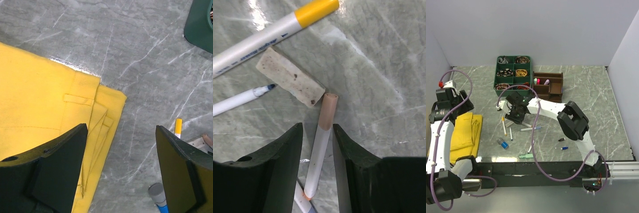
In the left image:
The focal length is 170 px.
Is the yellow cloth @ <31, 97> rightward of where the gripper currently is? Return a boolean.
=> False
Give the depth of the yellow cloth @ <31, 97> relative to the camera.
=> About 9.8 inches
